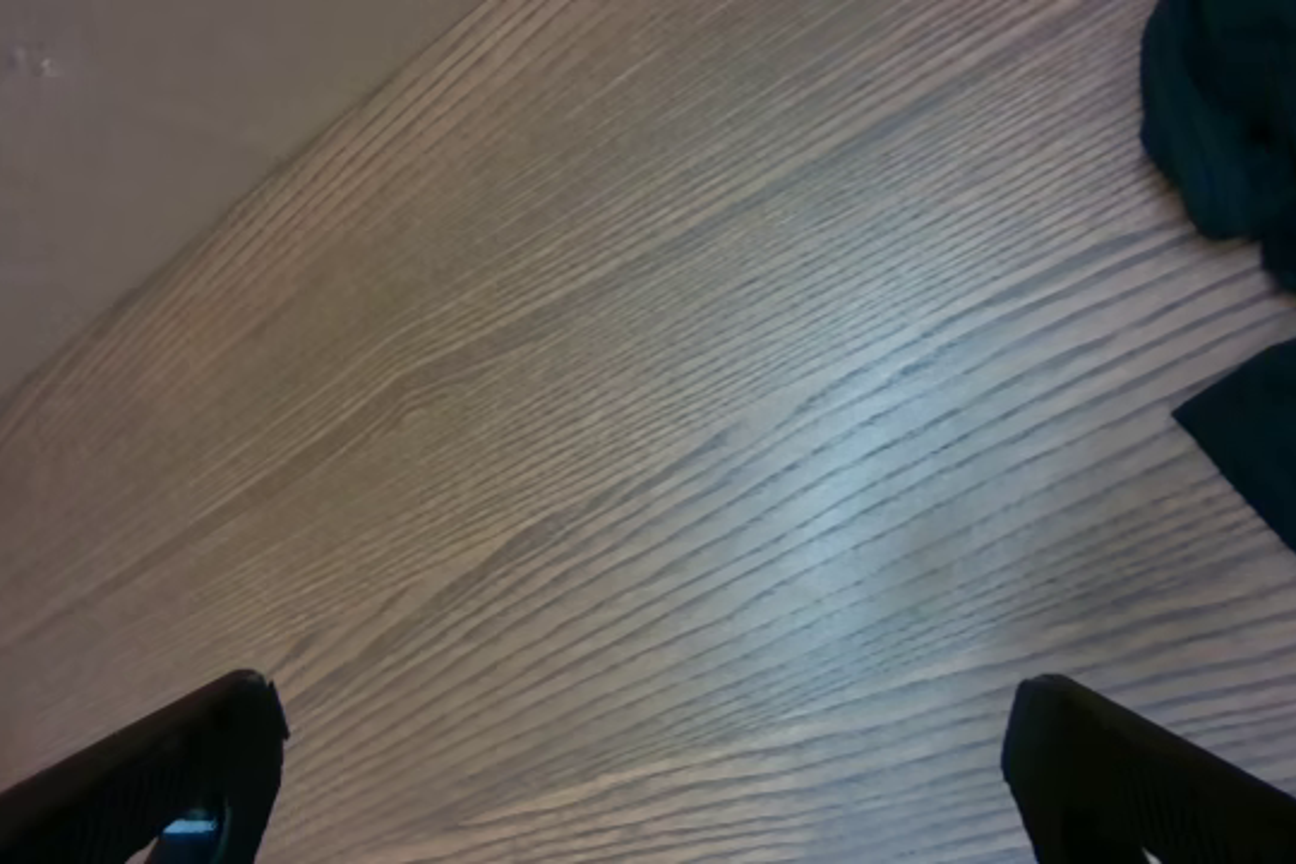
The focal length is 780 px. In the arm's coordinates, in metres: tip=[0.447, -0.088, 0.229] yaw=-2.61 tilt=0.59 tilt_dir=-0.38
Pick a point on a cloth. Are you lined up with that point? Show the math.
Cloth: at (1278, 75)
Going straight down, the gripper lands at: (871, 533)
Error right in the image ≈ 0.128 m
Error up in the image ≈ 0.152 m
Image right, in the arm's axes = (cos(yaw), sin(yaw)) = (cos(-2.61), sin(-2.61)) = (-0.862, -0.507)
Image up, in the arm's axes = (-sin(yaw), cos(yaw)) = (0.507, -0.862)
Move = error right · image right + error up · image up = 0.128 · (-0.862, -0.507) + 0.152 · (0.507, -0.862) = (-0.033, -0.196) m
Target = tip + move = (0.447, -0.088) + (-0.033, -0.196) = (0.414, -0.284) m
Distance to move = √((-0.033)² + (-0.196)²) = 0.199 m
Lined up (within 0.02 m)? 0.199 ≥ 0.02, so no
